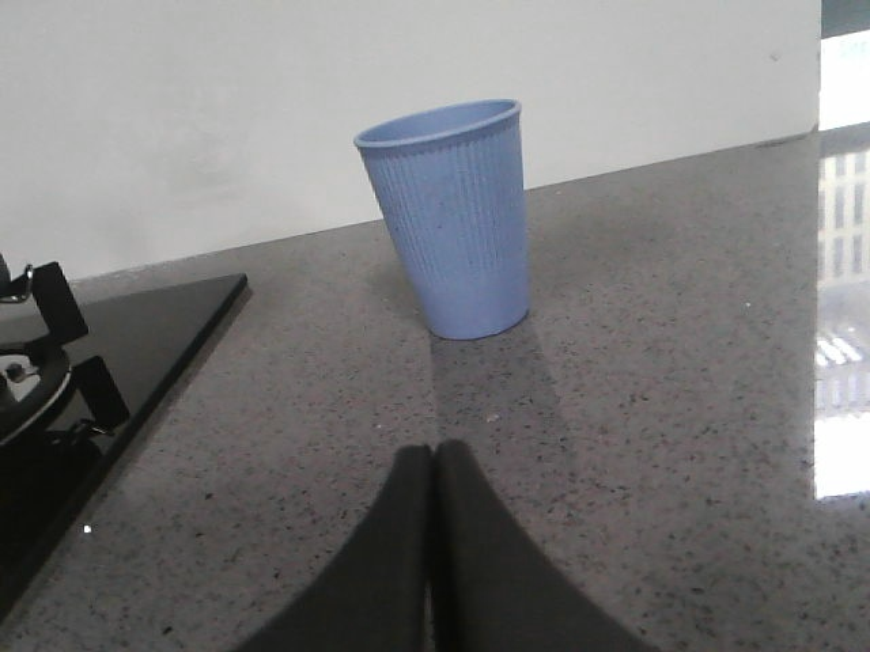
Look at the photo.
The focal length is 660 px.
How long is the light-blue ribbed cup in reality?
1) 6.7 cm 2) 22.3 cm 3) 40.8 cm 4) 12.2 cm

4) 12.2 cm

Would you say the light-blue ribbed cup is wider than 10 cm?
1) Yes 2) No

2) No

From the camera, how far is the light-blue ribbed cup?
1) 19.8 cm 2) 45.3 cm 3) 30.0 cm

3) 30.0 cm

